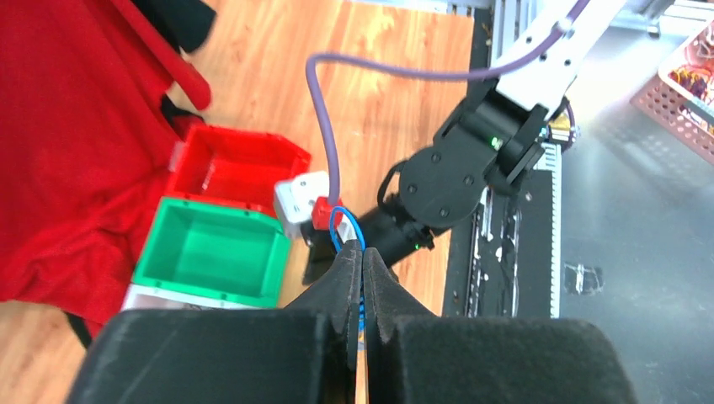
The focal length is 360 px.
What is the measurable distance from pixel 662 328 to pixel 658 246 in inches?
4.86

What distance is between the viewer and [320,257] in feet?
1.250

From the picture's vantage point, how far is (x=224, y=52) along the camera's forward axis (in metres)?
0.678

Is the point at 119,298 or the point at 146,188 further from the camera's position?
the point at 146,188

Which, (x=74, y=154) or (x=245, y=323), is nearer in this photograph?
(x=245, y=323)

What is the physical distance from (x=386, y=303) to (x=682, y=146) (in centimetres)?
76.1

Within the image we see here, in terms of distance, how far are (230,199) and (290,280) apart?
166mm

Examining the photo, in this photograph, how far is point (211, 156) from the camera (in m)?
0.596

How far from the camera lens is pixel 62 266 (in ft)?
1.618

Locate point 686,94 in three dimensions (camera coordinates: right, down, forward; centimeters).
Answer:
(49.5, -17.0, 55.0)

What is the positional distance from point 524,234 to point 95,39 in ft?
1.971

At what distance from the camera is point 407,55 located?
2.214 feet

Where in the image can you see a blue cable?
(341, 227)

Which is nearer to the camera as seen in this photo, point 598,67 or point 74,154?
point 74,154

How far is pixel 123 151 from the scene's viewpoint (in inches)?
19.68

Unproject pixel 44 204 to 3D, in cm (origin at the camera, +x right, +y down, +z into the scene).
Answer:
(-43.6, -0.2, 49.0)

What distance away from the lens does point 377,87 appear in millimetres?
651

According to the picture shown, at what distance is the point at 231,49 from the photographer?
26.82 inches
